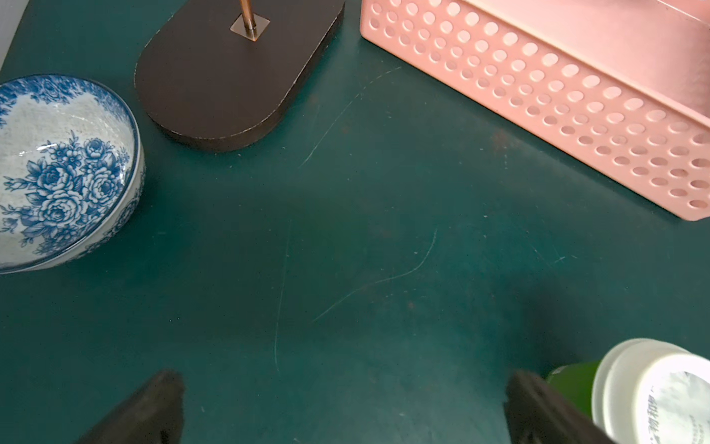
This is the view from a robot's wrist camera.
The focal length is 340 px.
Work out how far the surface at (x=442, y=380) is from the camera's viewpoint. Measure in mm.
218
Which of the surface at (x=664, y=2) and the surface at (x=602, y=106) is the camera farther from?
surface at (x=664, y=2)
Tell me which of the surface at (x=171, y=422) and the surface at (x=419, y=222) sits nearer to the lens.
surface at (x=171, y=422)
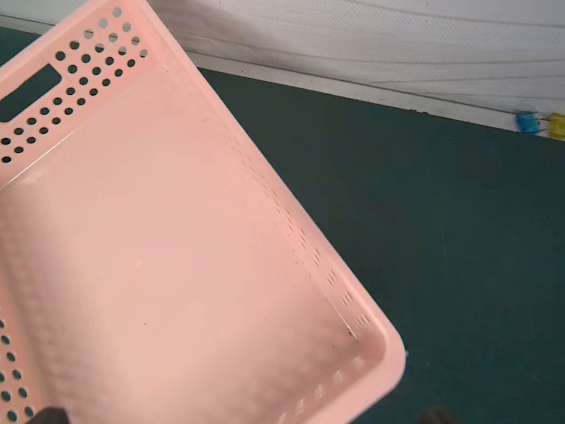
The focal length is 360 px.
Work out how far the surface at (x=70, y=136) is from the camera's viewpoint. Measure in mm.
351
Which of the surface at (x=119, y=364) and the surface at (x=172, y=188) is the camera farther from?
surface at (x=172, y=188)
